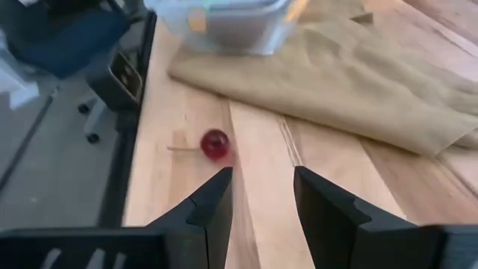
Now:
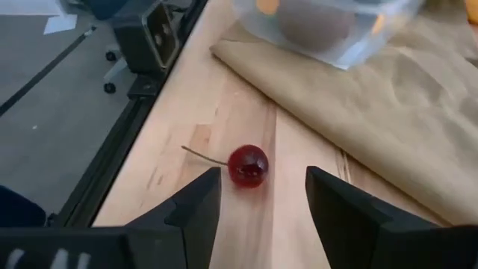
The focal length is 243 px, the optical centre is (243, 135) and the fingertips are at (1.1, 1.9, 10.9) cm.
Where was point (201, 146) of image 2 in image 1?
[181, 144]
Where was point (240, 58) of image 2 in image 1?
[191, 71]
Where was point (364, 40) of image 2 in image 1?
[278, 28]
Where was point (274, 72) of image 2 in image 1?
[219, 74]
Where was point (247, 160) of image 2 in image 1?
[212, 140]
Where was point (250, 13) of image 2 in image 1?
[189, 35]
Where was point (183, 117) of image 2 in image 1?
[162, 129]
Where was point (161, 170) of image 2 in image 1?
[158, 168]
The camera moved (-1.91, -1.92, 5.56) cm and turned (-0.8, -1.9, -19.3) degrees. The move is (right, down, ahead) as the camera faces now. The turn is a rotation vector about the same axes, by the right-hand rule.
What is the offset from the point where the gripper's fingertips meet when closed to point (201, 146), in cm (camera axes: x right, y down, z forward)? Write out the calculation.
In image 1: (181, 144)
Lens distortion: small
Without the rotation = (181, 144) rotated by (0.8, 1.9, 19.3) degrees = (190, 121)
Disparity in y = 121 - 146 = -25 px
Pixels from centre = 121 - 135 = -14 px
Depth = (focal length * move down - pixels from centre * move ahead) / disparity = (243 * (-1.92) - (-14) * 5.56) / (-25) = (-466.56 - (-77.84)) / (-25) = -388.72 / (-25) = 15.5 cm
Right of the camera = (x - centre x) * depth / focal length = (201 - 243) * 15.5 / 243 = -2.7 cm
Down from the camera = (y - centre y) * depth / focal length = (146 - 135) * 15.5 / 243 = 0.7 cm
From the fingertips = (right, down, depth) - fingertips = (-2.7, 0.7, 15.5) - (1.1, 1.9, 10.9) = (-3.8, -1.2, 4.6) cm
Would the fingertips close on that exact spot? no
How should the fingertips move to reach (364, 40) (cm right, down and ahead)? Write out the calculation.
In image 1: (278, 28)
Lens distortion: small
Without the rotation = (278, 28) rotated by (0.8, 1.9, 19.3) degrees = (321, 42)
Disparity in x = 321 - 364 = -43 px
Pixels from centre = 321 - 243 = 78 px
Depth = (focal length * move right - pixels from centre * move ahead) / disparity = (243 * (-1.91) - 78 * 5.56) / (-43) = (-464.13 - 433.68) / (-43) = -897.81 / (-43) = 20.9 cm
Right of the camera = (x - centre x) * depth / focal length = (364 - 243) * 20.9 / 243 = 10.4 cm
Down from the camera = (y - centre y) * depth / focal length = (40 - 135) * 20.9 / 243 = -8.2 cm
From the fingertips = (right, down, depth) - fingertips = (10.4, -8.2, 20.9) - (1.1, 1.9, 10.9) = (9.3, -10.1, 10.0) cm
Would the fingertips close on that exact spot? no
